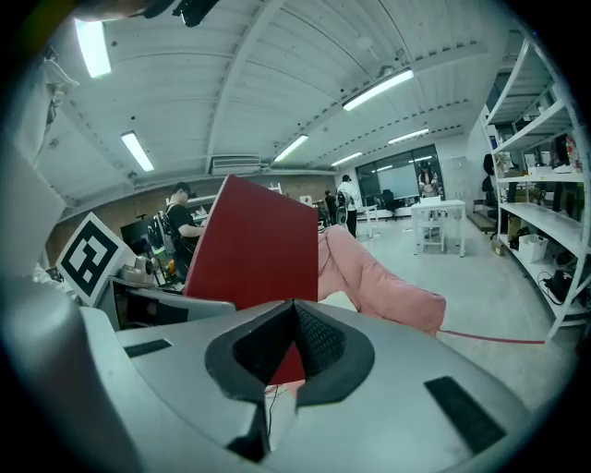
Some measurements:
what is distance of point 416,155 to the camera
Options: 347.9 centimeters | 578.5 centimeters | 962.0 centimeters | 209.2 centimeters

347.9 centimeters

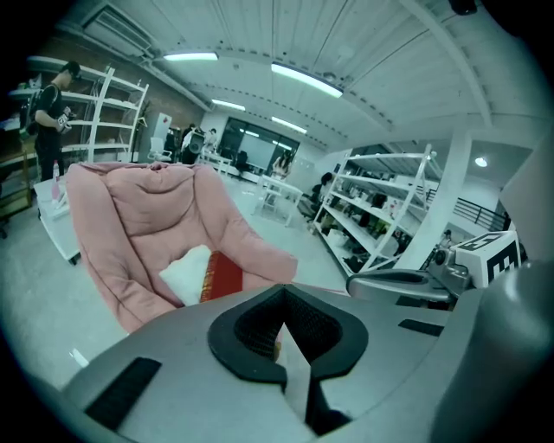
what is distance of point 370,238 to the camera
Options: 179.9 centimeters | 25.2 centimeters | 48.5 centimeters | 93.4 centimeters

179.9 centimeters

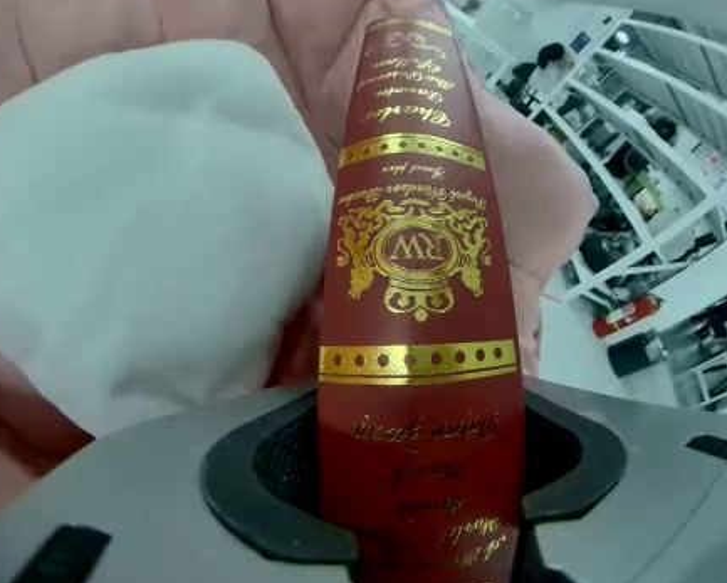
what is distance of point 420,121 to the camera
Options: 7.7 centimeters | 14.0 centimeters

7.7 centimeters

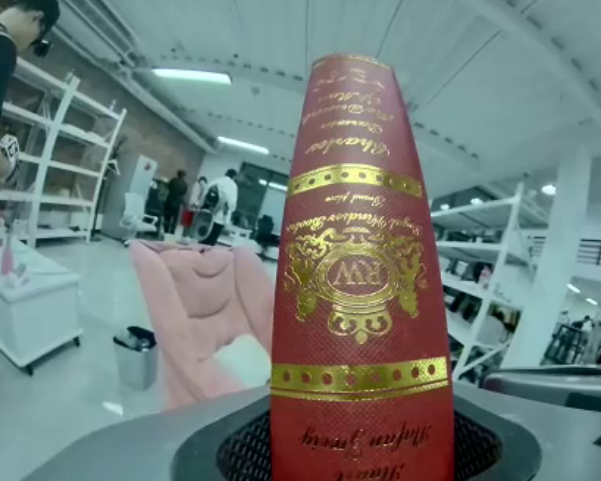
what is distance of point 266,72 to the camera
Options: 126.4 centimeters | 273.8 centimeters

273.8 centimeters

